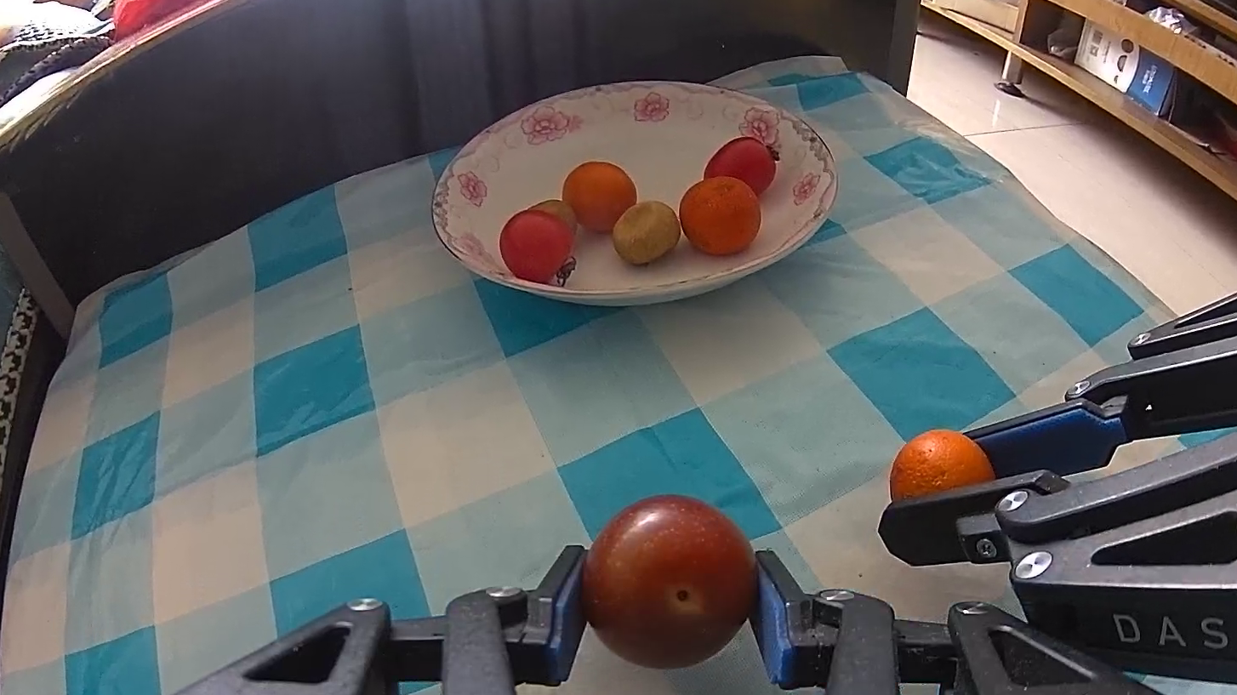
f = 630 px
Prompt: depth of the white flowered bowl at [661, 129]
Response: The camera is 12.7 inches from the white flowered bowl at [661, 129].

Prompt: Ignore everything else; how wide is the small orange at [722, 218]?
Response: 1.3 inches or so.

Prompt: Would you mind estimating how wide the red tomato at [670, 575] is?
Response: About 1.4 inches.

Prompt: Looking at this photo, what's the depth of the blue checked cloth at [302, 418]?
Response: Its depth is about 8.9 inches.

Prompt: distance from the small orange at [722, 218] to the blue checked cloth at [302, 418]?
Response: It's about 7.5 inches.

